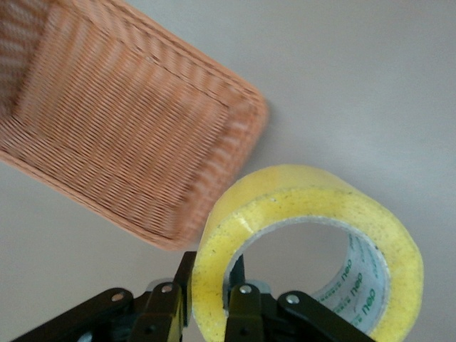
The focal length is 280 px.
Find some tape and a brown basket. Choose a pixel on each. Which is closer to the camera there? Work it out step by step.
Tape: at (374, 292), depth ≈ 13.5 cm
Brown basket: at (119, 115), depth ≈ 39.1 cm
Depths: 13.5 < 39.1
Answer: tape
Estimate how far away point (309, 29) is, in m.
0.367
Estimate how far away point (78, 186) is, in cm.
37.2
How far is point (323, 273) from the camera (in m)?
0.457
